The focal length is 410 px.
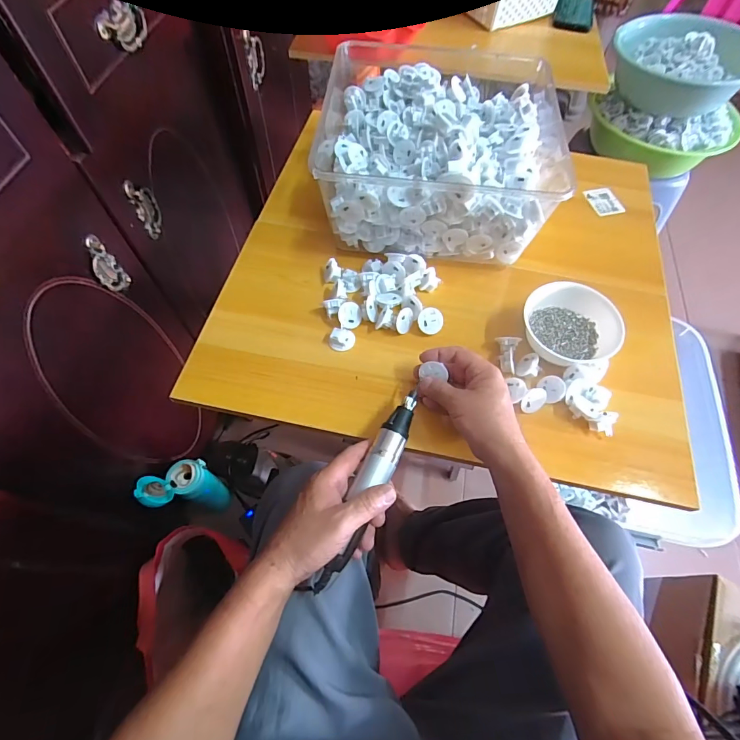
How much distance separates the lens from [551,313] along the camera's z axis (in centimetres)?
52.8

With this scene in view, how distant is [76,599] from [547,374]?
0.708 metres

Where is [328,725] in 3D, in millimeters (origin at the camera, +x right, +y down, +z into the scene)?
(-39, 339, 388)

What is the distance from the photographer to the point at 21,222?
0.405m

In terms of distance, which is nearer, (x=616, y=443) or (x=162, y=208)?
(x=616, y=443)

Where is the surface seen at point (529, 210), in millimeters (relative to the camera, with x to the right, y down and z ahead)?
(190, -189, 489)

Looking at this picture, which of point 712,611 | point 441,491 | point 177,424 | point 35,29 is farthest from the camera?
point 441,491

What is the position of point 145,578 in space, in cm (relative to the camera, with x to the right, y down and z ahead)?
(-33.6, 31.3, 61.9)

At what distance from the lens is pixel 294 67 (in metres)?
0.869

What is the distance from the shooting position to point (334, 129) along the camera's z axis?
58.9 cm

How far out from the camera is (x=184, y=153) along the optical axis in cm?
64.1

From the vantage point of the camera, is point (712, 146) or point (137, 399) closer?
point (137, 399)

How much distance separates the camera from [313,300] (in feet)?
1.803

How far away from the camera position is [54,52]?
1.318 feet

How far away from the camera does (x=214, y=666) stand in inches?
12.21

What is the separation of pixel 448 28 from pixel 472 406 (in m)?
0.794

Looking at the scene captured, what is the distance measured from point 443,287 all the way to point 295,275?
8.02 inches

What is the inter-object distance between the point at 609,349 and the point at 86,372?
686 mm

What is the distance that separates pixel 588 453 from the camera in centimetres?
46.8

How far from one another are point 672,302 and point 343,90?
1.081 meters

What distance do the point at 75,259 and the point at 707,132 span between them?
3.780 feet

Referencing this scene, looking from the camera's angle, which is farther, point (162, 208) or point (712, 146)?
point (712, 146)

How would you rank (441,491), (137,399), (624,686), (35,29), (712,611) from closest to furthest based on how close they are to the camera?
(624,686) < (35,29) < (712,611) < (137,399) < (441,491)
